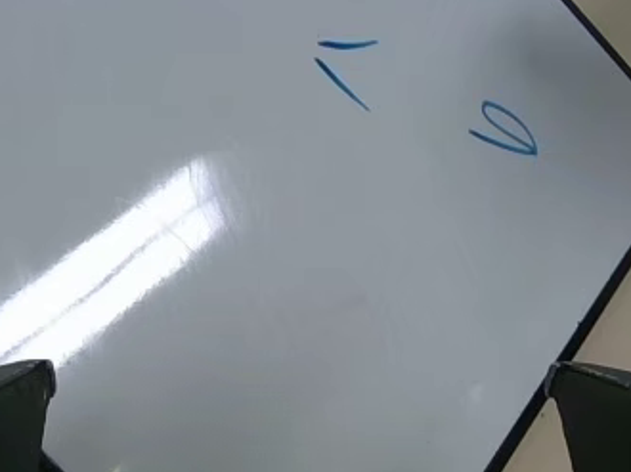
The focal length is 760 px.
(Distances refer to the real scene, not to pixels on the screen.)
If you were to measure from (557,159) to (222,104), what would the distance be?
12.7cm

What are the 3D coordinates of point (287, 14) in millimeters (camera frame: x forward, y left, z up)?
(222, 8, 63)

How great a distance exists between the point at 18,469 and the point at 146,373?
0.246 feet

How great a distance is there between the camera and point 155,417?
0.522 ft

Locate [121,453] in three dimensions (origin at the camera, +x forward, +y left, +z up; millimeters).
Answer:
(152, 41, -46)

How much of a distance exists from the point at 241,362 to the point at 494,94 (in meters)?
0.138

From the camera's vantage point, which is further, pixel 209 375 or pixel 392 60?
pixel 392 60

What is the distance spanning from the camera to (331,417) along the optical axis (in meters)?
0.183

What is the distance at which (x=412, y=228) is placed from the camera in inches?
8.69

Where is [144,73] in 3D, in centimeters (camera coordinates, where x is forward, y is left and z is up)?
(18.9, 4.3, 4.0)

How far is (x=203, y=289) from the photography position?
177 mm

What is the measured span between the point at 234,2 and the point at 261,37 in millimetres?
12

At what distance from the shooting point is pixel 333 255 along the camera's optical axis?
0.202 m

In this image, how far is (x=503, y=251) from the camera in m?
0.239

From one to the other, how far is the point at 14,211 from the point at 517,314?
0.148 m

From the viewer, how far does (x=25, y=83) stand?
169 millimetres

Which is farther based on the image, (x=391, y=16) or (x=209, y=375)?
(x=391, y=16)

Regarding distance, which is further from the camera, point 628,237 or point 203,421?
point 628,237

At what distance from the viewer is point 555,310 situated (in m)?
0.241

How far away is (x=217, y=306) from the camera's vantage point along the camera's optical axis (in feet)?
0.582

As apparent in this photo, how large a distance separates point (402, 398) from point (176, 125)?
0.298 feet
